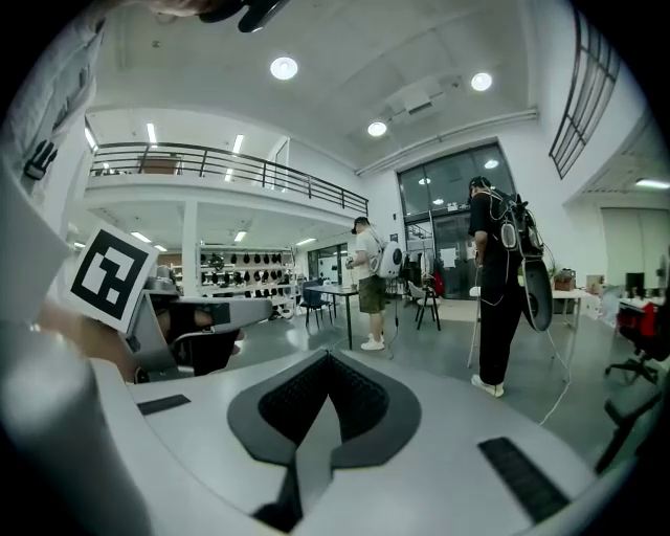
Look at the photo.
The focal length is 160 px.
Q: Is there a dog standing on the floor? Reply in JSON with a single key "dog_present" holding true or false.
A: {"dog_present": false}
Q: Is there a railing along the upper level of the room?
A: Yes, a dark railing.
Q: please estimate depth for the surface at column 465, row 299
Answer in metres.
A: 3.59
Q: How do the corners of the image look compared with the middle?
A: Dark, with heavy vignetting.
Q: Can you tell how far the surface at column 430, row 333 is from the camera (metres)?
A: 2.06
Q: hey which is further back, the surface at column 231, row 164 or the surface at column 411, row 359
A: surface at column 231, row 164
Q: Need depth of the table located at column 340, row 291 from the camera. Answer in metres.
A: 2.21
